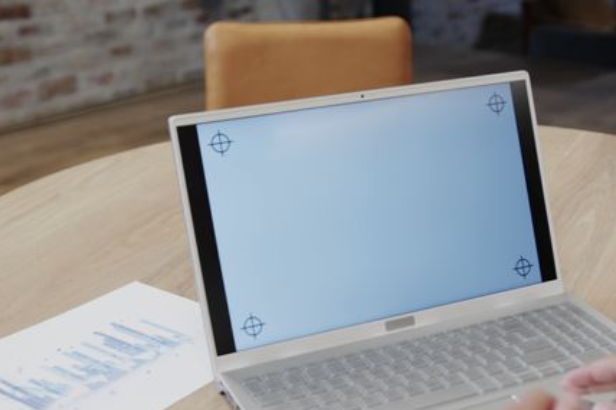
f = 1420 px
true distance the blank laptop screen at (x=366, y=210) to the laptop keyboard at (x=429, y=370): 0.2 metres
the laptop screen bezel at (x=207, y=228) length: 0.3 metres
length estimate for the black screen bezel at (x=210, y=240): 0.3 metres
